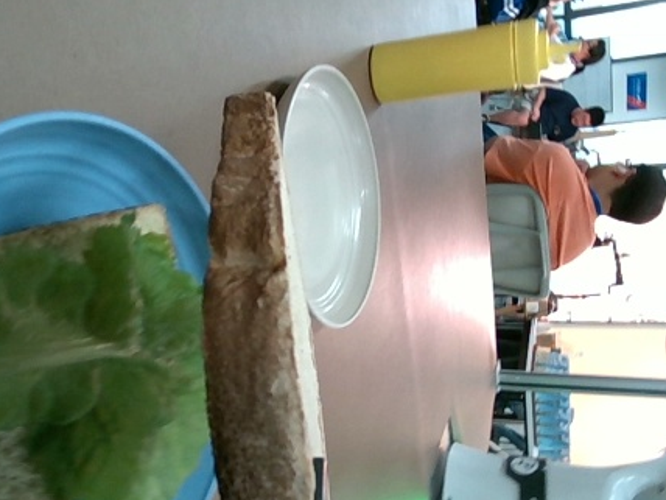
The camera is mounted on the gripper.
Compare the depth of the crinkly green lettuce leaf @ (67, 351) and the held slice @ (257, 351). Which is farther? the crinkly green lettuce leaf
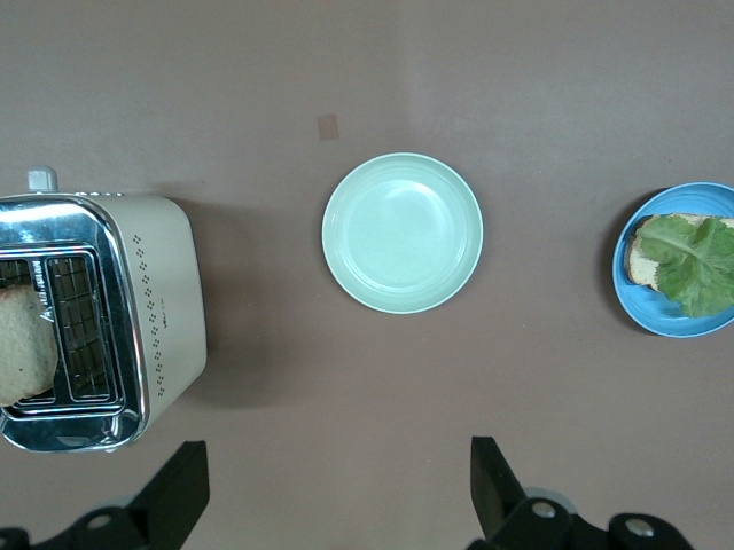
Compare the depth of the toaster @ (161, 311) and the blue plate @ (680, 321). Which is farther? the blue plate
